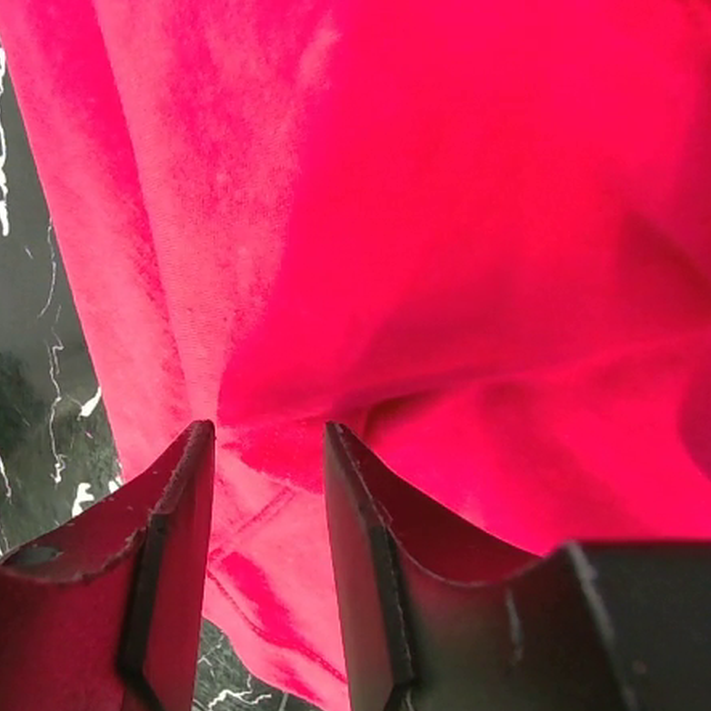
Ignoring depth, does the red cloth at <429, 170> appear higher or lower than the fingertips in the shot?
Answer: The red cloth at <429, 170> is higher in the shot.
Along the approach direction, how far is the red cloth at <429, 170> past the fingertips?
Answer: Estimated 1.9cm.
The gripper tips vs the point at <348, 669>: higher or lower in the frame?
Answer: The gripper tips are higher in the frame.
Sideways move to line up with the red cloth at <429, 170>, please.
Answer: Looks like 3.0cm right.
